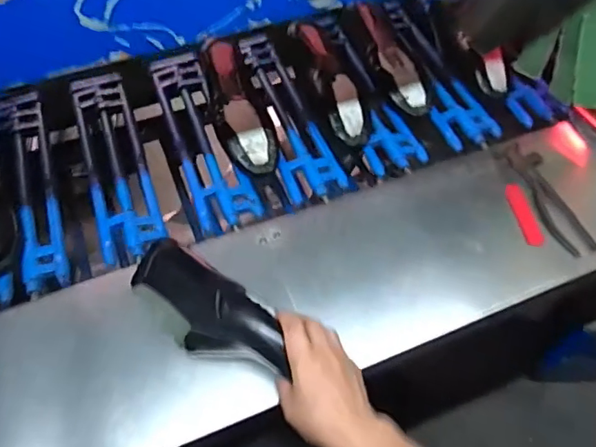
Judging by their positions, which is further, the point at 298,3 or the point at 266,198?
the point at 266,198

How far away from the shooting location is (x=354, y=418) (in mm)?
480

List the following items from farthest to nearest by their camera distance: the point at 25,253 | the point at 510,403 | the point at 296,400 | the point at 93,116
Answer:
the point at 510,403, the point at 93,116, the point at 25,253, the point at 296,400

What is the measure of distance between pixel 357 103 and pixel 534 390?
0.976 meters

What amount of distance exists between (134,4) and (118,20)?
1.8 cm

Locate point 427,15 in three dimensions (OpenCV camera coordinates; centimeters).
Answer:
(26.9, -43.5, 105.1)

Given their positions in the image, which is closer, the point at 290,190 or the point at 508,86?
the point at 290,190

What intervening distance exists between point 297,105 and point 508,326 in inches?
33.90

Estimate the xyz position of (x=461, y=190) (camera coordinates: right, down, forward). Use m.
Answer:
(0.229, -0.048, 0.721)

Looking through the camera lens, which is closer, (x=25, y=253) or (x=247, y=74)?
(x=25, y=253)

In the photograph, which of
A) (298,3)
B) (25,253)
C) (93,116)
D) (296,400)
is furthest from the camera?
(93,116)

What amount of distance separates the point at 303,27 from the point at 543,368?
104.6cm

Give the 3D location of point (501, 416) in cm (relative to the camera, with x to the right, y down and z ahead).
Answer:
(54.5, 51.1, 142.2)

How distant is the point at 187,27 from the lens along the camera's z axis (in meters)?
0.408

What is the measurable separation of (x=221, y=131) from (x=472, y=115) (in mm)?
441

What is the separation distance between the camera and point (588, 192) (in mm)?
919

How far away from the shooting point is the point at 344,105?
843 millimetres

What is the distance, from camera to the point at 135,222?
0.790 m

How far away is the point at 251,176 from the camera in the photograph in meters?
0.803

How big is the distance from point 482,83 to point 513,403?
915mm

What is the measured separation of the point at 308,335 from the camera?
54.6 cm

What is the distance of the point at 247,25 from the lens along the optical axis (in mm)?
426

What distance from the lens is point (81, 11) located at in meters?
0.365
